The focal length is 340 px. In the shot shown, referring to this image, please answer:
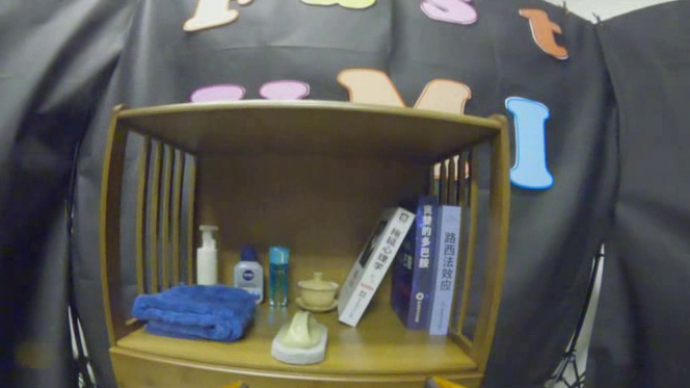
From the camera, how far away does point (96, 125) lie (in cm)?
72.4

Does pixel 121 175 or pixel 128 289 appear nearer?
pixel 121 175

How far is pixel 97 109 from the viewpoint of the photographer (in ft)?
2.381

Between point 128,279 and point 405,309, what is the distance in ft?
2.269

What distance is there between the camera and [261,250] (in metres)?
0.746

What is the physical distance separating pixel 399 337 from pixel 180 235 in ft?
1.622

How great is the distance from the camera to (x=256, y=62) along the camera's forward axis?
80.2cm

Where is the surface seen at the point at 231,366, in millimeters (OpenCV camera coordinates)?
(-150, 251, 370)

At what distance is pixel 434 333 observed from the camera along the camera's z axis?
535 millimetres

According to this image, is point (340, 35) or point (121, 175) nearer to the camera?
point (121, 175)

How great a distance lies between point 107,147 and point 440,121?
461 mm

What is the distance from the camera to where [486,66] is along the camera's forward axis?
86.1cm

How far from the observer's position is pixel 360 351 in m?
0.453

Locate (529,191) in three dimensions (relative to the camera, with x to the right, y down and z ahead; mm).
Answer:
(516, -29, 863)

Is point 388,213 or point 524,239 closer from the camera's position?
point 388,213

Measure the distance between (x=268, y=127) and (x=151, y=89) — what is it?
509 mm

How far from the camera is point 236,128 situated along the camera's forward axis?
0.525 m
